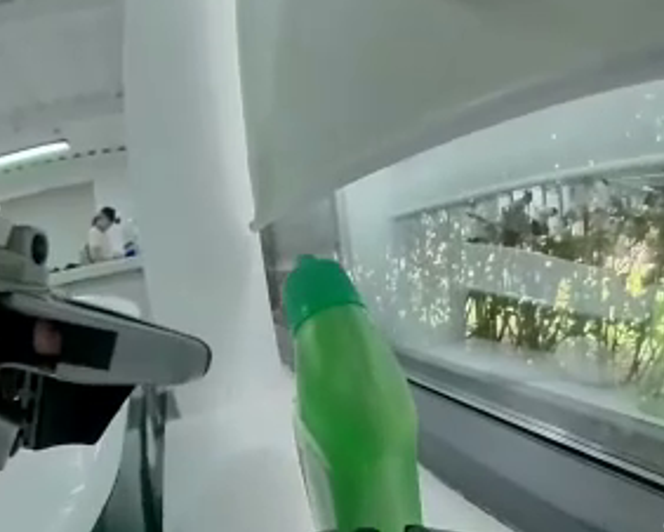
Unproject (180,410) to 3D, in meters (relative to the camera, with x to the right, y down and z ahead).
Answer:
(-0.278, 0.246, 0.583)

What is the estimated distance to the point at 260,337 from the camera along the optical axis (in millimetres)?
631

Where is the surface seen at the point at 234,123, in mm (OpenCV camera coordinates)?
(-169, -248, 619)

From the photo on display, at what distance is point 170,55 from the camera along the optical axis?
58.8 centimetres

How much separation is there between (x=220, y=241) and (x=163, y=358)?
0.471 m

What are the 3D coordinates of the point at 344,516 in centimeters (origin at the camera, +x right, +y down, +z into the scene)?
(0.2, 7.6, 9.2)

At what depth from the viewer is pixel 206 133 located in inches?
23.93

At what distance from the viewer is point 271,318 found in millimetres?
636

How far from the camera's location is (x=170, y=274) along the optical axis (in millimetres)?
596

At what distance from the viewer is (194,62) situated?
1.963 ft

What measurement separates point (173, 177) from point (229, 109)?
0.150 m

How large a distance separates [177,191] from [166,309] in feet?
0.649

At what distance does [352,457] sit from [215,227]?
1.877ft

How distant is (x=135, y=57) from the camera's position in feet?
1.882

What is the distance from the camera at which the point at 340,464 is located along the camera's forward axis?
0.096 m

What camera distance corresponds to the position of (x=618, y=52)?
114mm
